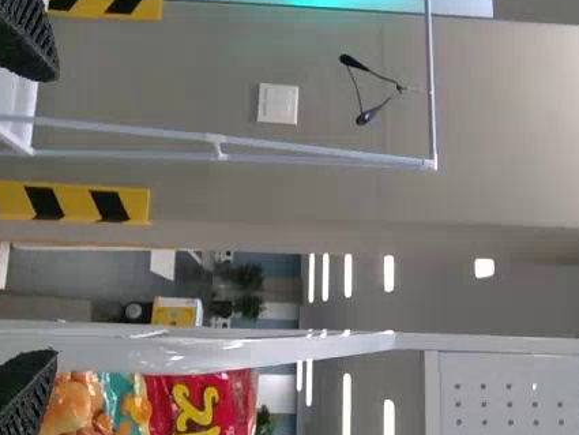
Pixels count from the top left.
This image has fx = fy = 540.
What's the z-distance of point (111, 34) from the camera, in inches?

approximately 63.1 in

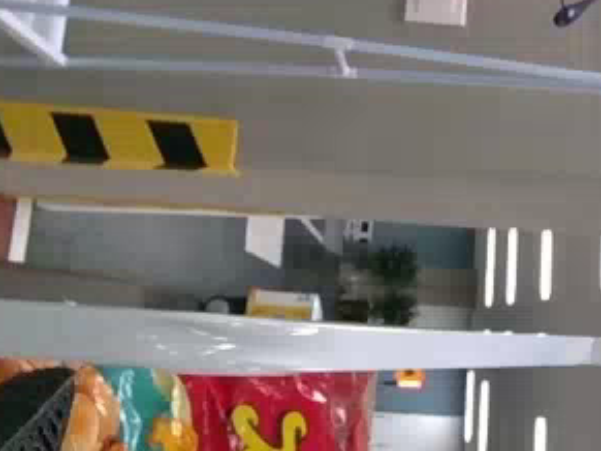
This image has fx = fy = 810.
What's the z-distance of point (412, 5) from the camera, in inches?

approximately 60.4 in

